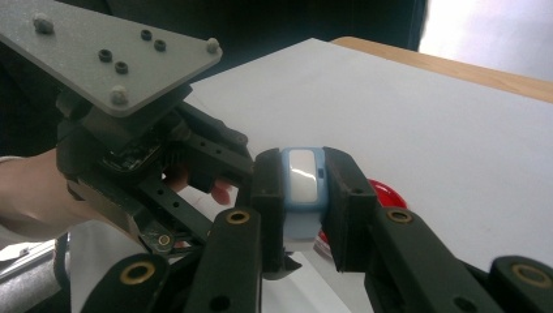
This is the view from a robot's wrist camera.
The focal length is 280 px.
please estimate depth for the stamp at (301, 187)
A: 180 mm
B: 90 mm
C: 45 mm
B
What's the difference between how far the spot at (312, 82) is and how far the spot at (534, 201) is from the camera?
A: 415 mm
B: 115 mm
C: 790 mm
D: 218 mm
D
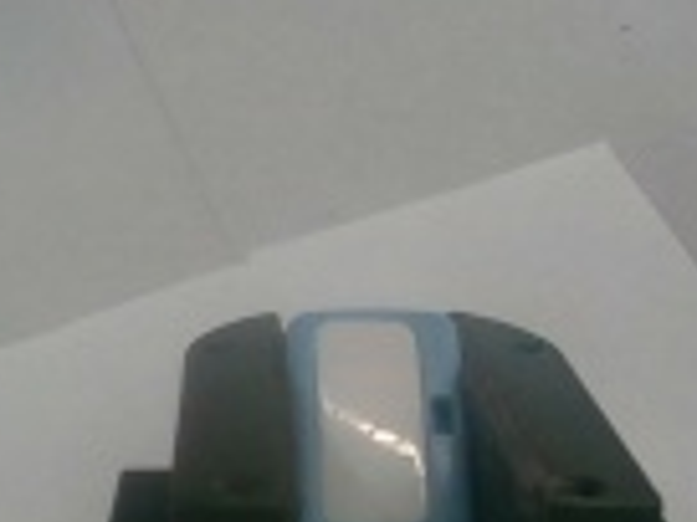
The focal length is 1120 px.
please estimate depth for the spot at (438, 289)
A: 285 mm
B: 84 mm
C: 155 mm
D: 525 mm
C
